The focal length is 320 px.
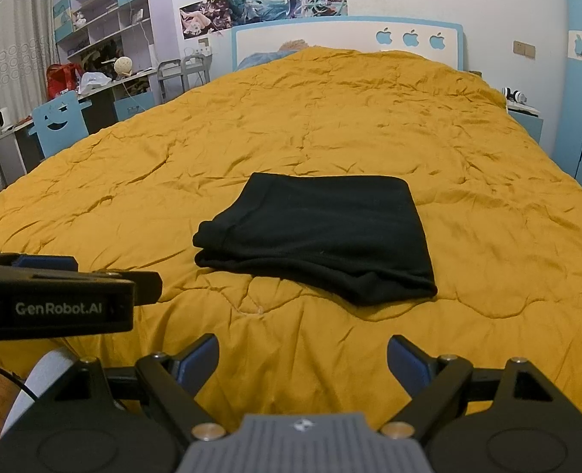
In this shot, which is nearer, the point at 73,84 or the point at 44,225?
the point at 44,225

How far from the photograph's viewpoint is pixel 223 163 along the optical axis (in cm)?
64.6

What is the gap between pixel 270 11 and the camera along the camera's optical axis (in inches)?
71.14

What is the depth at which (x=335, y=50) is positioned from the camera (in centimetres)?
156.8

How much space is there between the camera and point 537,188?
453 millimetres

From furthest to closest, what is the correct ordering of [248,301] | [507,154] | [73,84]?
[73,84] → [507,154] → [248,301]

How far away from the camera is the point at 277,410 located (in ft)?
0.712

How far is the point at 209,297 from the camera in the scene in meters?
0.279

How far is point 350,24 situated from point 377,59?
19.74 inches

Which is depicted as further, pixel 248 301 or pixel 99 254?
pixel 99 254

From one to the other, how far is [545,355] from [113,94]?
2702 mm

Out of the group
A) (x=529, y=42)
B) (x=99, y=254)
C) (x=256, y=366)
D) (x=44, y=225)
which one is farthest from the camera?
(x=529, y=42)

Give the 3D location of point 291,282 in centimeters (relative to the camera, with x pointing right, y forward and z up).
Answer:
(0.0, 28.9, -4.1)

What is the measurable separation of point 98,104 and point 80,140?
1532 mm

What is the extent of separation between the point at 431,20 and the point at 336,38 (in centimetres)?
62.9

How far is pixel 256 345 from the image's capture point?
242 mm

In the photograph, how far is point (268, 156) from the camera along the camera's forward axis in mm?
656

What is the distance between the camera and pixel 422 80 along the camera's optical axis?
4.277 ft

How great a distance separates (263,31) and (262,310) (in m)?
2.192

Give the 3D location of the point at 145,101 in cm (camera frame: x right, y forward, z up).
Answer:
(-103.2, 196.8, 96.4)

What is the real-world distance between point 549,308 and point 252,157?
59.7 centimetres

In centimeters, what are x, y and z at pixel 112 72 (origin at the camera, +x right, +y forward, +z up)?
(-142.4, 202.3, 132.3)

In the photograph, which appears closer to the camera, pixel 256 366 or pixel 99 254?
pixel 256 366
